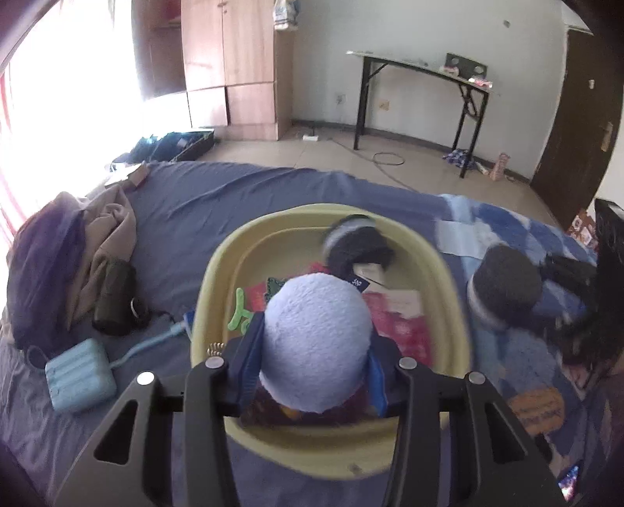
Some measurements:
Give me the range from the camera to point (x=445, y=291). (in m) 0.217
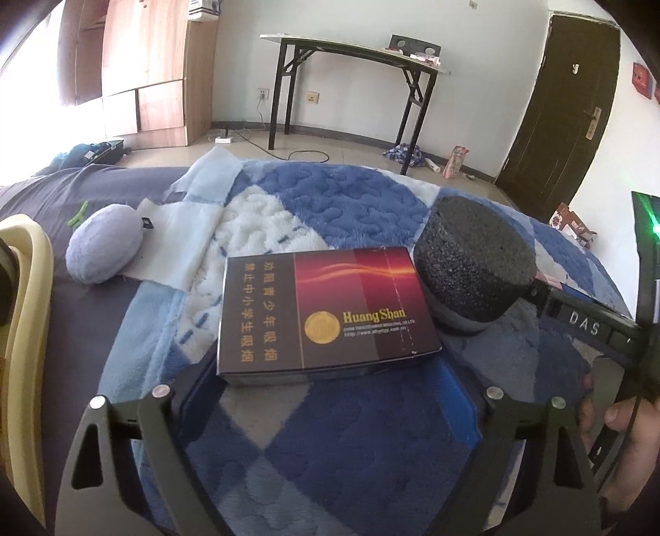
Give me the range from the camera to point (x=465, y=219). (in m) 0.109
